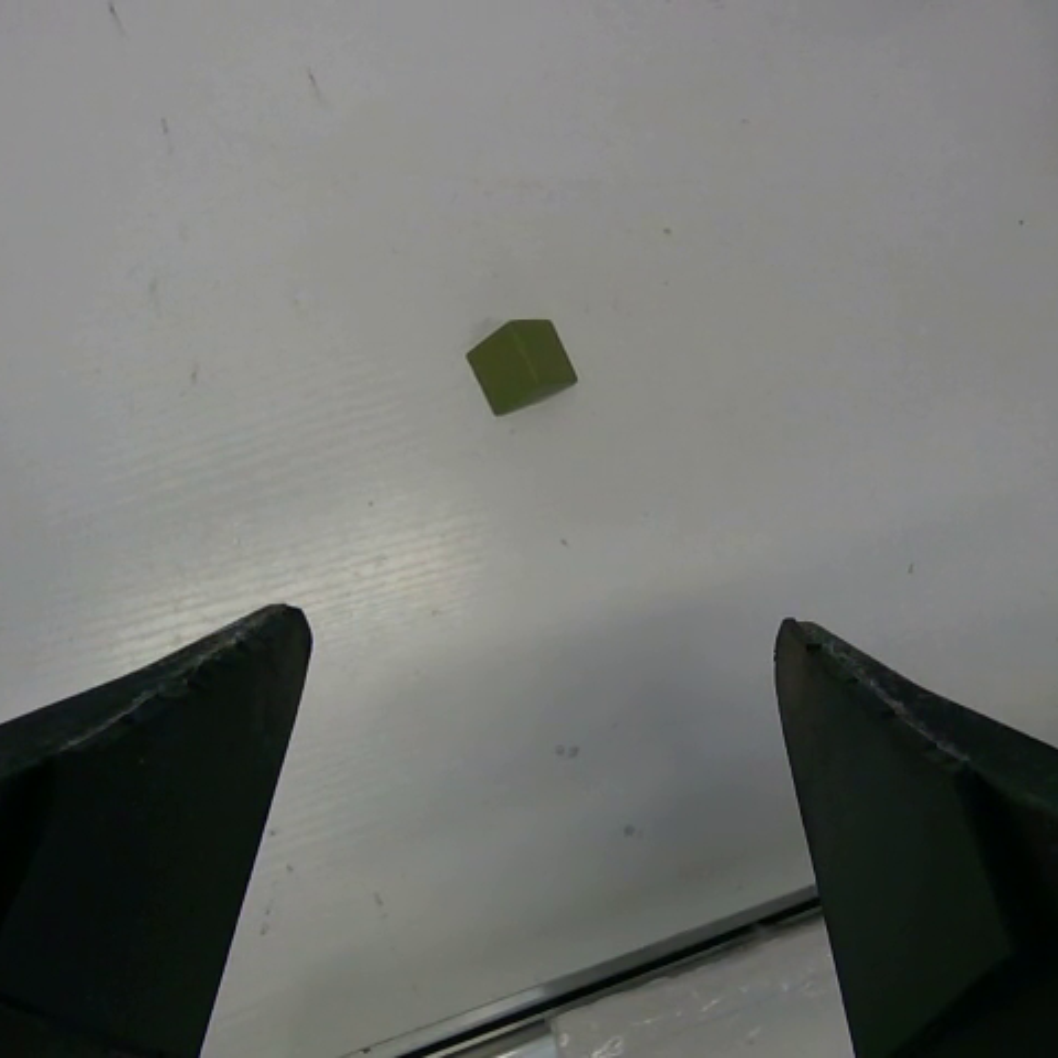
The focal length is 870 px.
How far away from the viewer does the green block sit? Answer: 34 cm.
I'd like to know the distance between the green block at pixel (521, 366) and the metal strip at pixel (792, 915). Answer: 25 cm.
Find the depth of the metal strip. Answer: 35 cm.
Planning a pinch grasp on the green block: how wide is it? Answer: 4 cm.
